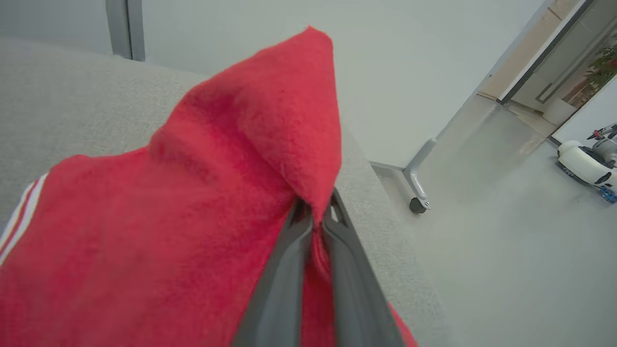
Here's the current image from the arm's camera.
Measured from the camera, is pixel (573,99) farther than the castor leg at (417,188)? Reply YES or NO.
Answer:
YES
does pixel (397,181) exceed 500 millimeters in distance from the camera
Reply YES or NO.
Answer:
YES
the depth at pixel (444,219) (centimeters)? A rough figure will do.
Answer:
100 centimeters
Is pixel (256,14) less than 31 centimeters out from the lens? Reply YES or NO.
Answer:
NO
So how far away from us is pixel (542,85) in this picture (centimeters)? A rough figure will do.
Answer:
316 centimeters
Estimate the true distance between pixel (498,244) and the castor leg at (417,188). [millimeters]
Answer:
453 millimeters
